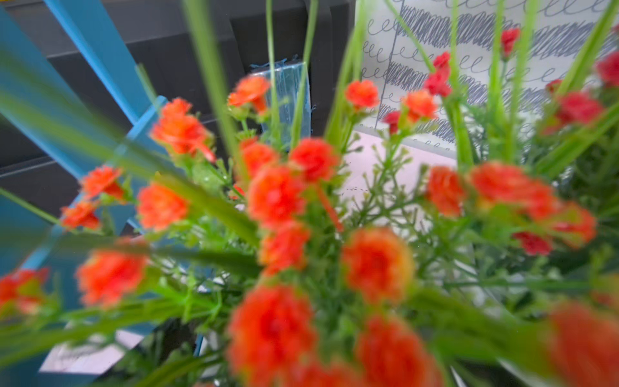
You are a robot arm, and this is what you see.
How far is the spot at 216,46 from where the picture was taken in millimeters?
roughly 144 mm
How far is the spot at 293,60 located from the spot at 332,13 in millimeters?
roughly 42 mm
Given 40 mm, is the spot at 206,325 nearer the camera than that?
no
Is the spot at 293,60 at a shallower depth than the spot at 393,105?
yes
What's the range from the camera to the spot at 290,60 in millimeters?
roughly 165 mm
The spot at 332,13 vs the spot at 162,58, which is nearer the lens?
the spot at 162,58
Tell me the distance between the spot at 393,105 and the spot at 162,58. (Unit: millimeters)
roughly 280 mm
